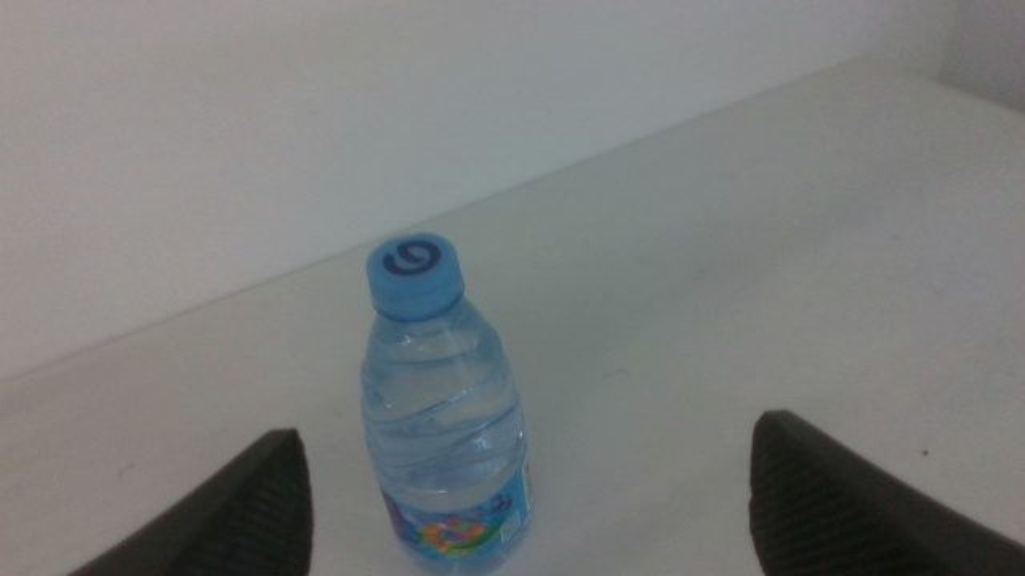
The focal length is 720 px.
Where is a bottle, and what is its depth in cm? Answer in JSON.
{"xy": [444, 418], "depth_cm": 26.1}
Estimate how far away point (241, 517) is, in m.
0.092
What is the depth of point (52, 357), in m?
0.467
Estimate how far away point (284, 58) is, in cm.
44.3
